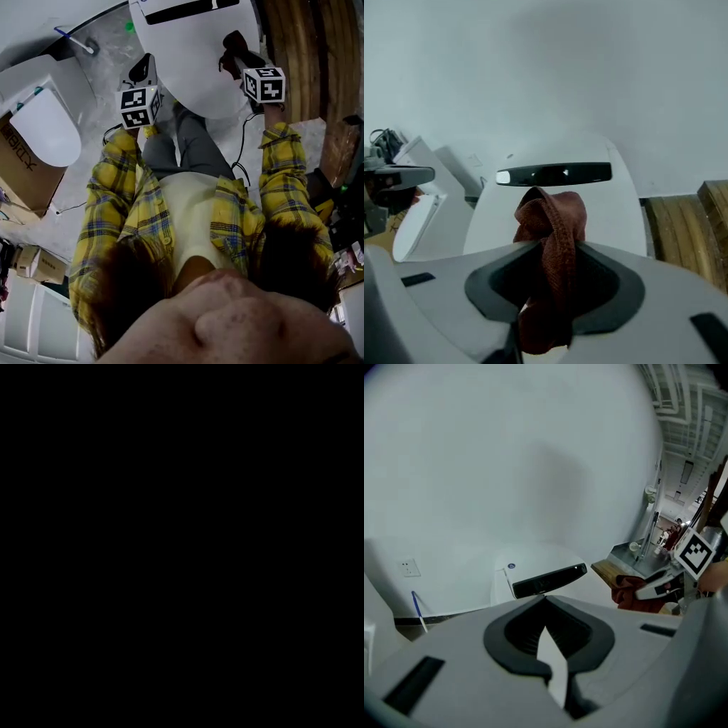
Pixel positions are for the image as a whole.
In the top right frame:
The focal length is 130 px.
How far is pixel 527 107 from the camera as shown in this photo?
39.0 cm

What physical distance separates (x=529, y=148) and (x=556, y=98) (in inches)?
7.05

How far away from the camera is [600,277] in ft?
0.207

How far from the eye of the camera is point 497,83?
34.2 cm

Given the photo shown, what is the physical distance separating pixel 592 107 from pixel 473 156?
24.72 inches

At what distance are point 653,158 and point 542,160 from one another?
0.452 m

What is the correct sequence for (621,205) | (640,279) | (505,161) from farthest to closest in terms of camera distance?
(505,161)
(621,205)
(640,279)

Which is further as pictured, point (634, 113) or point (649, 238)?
point (649, 238)

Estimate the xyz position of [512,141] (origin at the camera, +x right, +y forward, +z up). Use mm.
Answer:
(-143, 510, 171)

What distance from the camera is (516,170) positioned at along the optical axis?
316mm

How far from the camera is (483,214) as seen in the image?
30.2 cm

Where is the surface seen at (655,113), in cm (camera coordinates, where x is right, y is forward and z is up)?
(34.5, 28.4, 21.8)

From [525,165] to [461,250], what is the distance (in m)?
0.797

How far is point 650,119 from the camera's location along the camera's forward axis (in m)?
0.302

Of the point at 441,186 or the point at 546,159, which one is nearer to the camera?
the point at 546,159

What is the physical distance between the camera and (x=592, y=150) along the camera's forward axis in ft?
0.929

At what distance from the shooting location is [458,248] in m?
0.670
